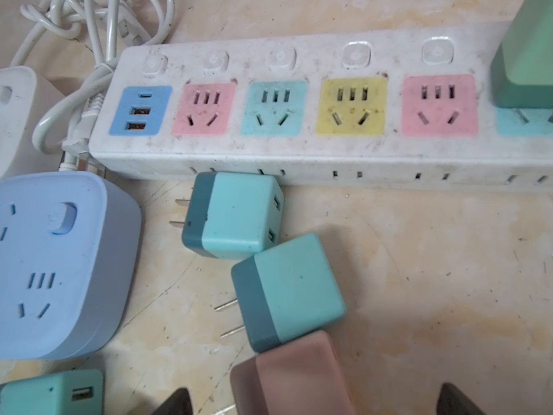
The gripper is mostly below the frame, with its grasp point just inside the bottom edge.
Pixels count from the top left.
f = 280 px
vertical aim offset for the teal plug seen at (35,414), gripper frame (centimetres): down: 3.7
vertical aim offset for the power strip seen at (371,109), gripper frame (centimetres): up: 8.0
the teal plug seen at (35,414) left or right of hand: left
